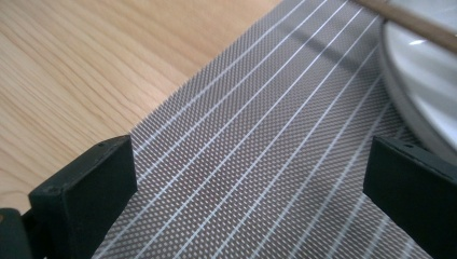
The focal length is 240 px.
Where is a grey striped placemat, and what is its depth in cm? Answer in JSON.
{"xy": [259, 162], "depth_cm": 12.2}
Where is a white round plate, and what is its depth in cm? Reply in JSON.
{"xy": [426, 92], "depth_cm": 13.3}
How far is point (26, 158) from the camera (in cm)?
12.2
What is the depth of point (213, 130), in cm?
13.0
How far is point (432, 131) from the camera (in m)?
0.097
